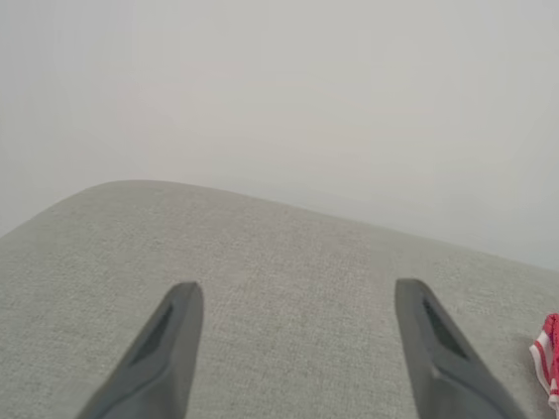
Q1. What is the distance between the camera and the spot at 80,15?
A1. ~0.67 meters.

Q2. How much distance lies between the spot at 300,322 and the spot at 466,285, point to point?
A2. ~0.14 meters.

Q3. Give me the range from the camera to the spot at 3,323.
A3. ~0.30 meters.

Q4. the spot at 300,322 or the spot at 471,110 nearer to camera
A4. The spot at 300,322.

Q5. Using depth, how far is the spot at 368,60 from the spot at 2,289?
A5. ~0.47 meters.

